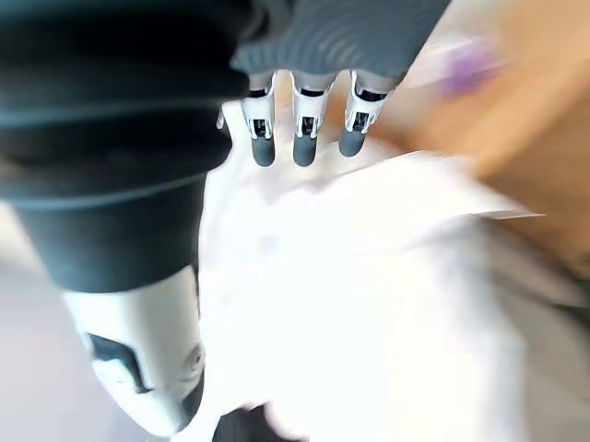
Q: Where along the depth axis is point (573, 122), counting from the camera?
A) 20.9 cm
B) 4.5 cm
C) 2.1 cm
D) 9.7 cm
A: A
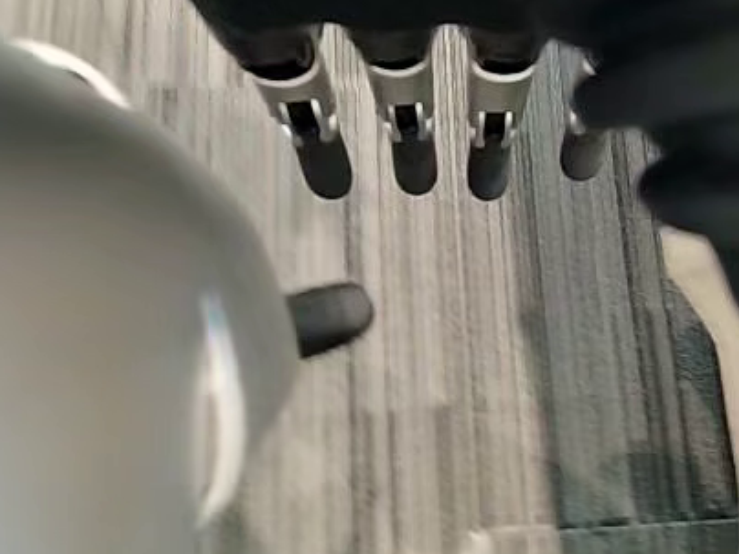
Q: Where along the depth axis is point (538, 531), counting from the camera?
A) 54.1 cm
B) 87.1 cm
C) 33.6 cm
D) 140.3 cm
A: A
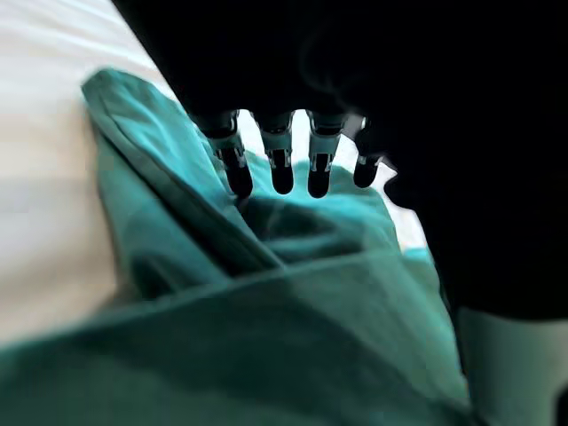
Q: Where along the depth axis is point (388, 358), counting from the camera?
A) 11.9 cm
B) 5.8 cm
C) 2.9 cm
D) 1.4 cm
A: A
